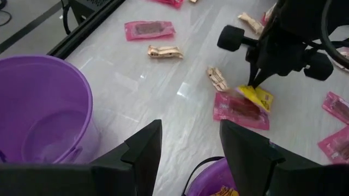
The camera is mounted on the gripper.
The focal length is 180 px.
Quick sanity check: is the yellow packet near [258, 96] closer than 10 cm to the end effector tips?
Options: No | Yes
No
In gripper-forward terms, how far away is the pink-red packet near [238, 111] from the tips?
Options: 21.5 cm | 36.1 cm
21.5 cm
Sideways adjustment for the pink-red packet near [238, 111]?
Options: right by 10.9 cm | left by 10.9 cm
right by 10.9 cm
